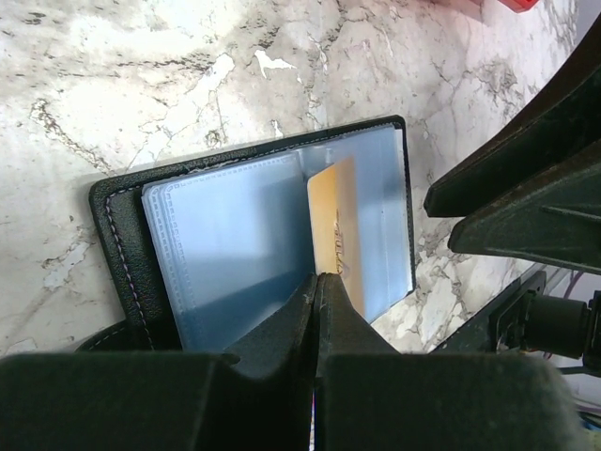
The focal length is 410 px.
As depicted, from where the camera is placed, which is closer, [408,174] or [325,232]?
[325,232]

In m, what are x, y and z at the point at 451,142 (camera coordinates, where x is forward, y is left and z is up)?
(0.279, -0.107, 0.059)

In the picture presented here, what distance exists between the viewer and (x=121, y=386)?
3.3 cm

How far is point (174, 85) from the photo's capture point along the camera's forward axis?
130 millimetres

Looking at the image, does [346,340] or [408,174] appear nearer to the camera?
[346,340]

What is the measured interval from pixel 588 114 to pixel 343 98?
0.350ft

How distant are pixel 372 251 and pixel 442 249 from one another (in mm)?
107

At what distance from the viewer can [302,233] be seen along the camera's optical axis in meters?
0.159

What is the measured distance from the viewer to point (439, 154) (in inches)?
10.46

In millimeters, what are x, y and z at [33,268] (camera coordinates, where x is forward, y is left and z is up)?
(108, 66, -11)

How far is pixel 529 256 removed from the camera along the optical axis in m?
0.156

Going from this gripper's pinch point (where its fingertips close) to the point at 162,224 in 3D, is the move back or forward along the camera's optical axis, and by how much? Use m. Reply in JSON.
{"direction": "back", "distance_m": 0.028}

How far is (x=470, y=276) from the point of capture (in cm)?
32.7

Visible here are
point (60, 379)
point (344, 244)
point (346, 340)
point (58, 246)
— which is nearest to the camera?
point (60, 379)

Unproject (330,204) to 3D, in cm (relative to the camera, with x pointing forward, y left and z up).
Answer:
(16.0, -1.2, 0.8)

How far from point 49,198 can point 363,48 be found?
0.152 meters

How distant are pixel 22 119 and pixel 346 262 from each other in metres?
0.119

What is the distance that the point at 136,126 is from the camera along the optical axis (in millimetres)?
123

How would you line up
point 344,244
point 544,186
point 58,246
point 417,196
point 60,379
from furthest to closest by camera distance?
1. point 417,196
2. point 344,244
3. point 544,186
4. point 58,246
5. point 60,379

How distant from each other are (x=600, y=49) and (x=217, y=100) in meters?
0.153

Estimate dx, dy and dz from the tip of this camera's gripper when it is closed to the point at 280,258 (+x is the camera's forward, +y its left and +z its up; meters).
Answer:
(0.003, 0.014, 0.008)

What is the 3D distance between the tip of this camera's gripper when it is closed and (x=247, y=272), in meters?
0.027

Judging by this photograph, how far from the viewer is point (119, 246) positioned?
0.117 m

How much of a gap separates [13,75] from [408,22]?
0.194 metres

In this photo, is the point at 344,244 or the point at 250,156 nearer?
the point at 250,156

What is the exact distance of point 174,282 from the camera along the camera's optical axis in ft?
0.406

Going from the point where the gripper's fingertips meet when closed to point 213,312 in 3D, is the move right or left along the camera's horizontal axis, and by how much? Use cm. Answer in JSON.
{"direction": "left", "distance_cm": 3.5}
